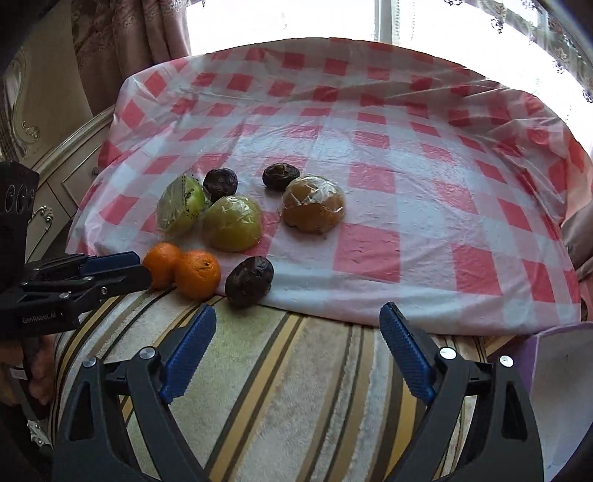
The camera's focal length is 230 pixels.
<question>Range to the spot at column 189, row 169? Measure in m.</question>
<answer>0.299</answer>
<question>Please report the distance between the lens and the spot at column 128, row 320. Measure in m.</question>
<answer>0.131</answer>
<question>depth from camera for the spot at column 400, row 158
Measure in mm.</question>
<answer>285</answer>
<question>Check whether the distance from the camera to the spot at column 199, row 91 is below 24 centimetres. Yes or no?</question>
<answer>no</answer>
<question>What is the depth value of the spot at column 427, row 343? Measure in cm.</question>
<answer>7.4</answer>
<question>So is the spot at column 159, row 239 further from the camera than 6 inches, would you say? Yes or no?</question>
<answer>yes</answer>
